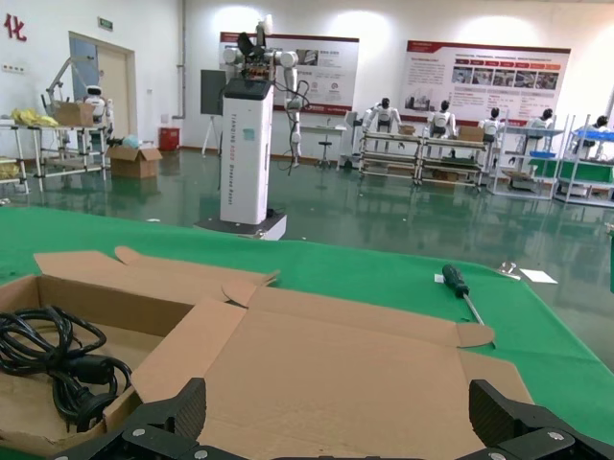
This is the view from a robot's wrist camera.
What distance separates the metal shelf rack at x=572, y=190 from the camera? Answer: 540.8 cm
